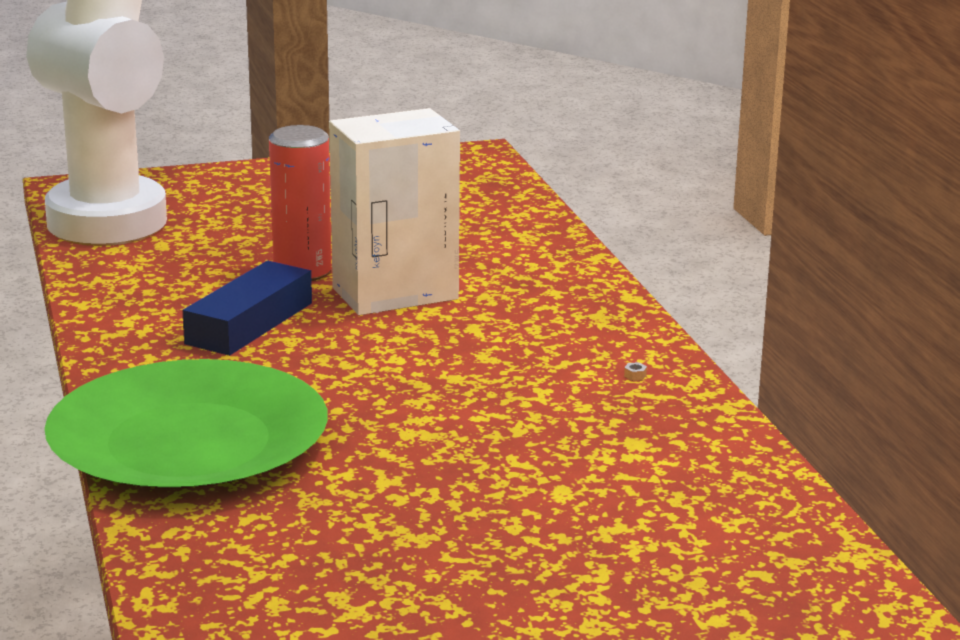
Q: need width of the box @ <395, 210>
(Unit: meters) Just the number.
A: 0.11
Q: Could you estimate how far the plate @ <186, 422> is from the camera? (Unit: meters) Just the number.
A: 1.45
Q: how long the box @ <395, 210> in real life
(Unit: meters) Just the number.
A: 0.17
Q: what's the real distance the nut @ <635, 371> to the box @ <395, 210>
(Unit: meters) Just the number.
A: 0.26
